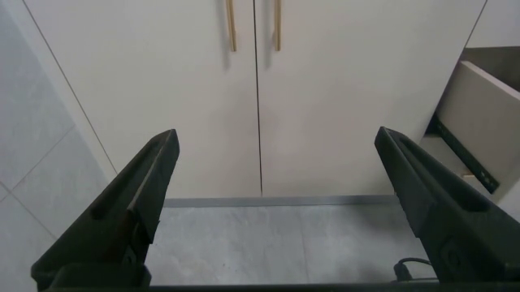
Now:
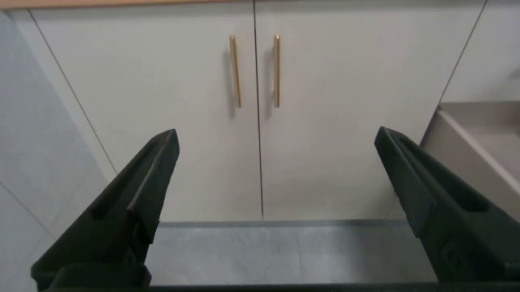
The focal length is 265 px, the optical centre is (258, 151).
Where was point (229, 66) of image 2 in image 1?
[222, 0]
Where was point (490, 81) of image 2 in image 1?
out of view
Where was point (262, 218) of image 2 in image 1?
[261, 194]
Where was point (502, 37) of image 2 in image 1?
out of view
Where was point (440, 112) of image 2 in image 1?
[464, 62]
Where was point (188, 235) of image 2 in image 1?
[181, 214]
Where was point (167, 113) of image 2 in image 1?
[153, 61]
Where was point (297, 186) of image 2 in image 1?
[300, 154]
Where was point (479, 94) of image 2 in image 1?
[511, 38]
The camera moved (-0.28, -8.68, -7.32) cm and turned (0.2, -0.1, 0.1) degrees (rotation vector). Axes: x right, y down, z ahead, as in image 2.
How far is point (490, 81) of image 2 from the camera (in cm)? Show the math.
In image 1: out of view, so can't triangulate
Depth by eye ≈ 53.3 cm
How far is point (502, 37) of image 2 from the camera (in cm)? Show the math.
In image 1: out of view, so can't triangulate
Depth by eye ≈ 47.6 cm
